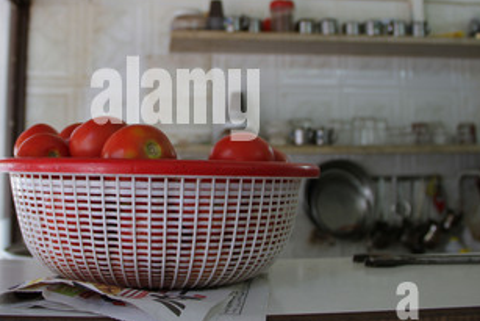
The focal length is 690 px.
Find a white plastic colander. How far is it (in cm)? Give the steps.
Pixel: (154, 218)
Edge pixels: (19, 215), (291, 221)
Span in the image = sqrt((291 - 19)^2 + (221 - 215)^2) = 272 px
True span: about 30.0 cm
Distance = focal length * true span / span in the image = 690 * 30.0 / 272 = 76.1 cm
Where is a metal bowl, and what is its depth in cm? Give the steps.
Pixel: (341, 201)
Edge pixels: (333, 162), (349, 238)
Span in the image = sqrt((349 - 333)^2 + (238 - 162)^2) = 78 px
True span: about 28.2 cm
Distance = focal length * true span / span in the image = 690 * 28.2 / 78 = 249.5 cm
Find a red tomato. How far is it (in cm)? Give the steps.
Pixel: (138, 144)
Edge pixels: (105, 144), (174, 147)
Span in the image = sqrt((174 - 105)^2 + (147 - 144)^2) = 69 px
True span: about 7.8 cm
Distance = focal length * true span / span in the image = 690 * 7.8 / 69 = 78.0 cm
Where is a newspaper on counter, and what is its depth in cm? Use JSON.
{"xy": [150, 304], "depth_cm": 71.4}
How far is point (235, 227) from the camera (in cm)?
76.9
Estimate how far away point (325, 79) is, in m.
2.594
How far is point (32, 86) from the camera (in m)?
2.520
